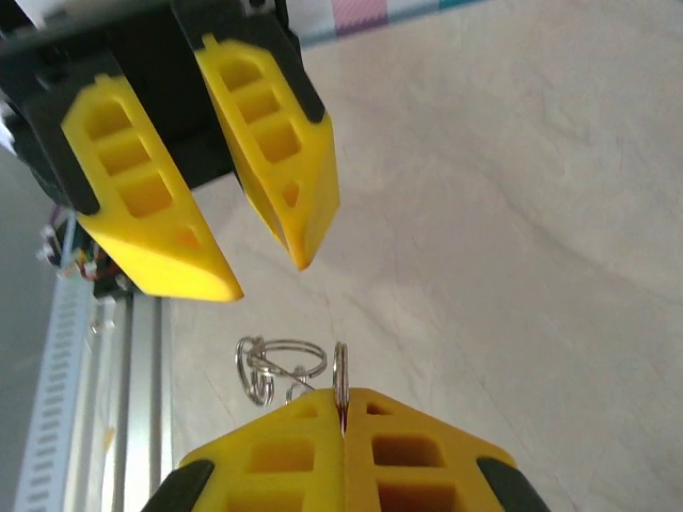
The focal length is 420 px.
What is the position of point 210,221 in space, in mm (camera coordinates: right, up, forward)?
(-139, 40, 463)

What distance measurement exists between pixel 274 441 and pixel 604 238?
408 millimetres

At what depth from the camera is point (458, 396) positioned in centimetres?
32.9

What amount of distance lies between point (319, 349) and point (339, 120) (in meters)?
0.30

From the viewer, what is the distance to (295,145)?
0.11 m

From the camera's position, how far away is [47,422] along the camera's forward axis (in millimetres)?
365

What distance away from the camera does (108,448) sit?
0.34 metres

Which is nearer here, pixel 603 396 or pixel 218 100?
pixel 218 100

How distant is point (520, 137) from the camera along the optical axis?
0.47m

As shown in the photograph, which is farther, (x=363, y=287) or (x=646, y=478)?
(x=363, y=287)

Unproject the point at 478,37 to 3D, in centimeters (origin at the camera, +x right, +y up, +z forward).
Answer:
(19.7, 30.5, 57.7)

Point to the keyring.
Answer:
[340,369]

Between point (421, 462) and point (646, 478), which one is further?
point (646, 478)

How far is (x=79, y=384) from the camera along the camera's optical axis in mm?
380

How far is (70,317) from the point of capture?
0.42m

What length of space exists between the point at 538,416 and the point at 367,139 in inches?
13.37

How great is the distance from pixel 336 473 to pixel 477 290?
0.34 metres

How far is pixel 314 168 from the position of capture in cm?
10.7
